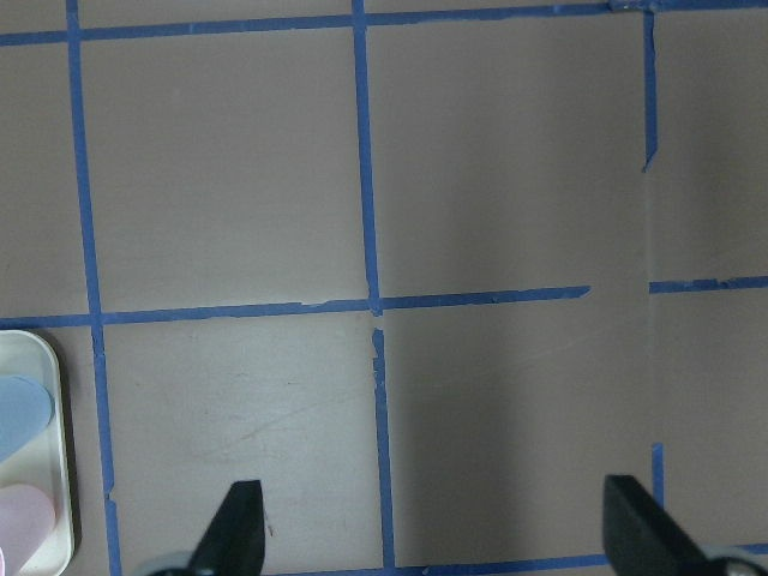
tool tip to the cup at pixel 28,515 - 0.437 metres
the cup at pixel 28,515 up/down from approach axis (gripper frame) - down by 0.157 metres
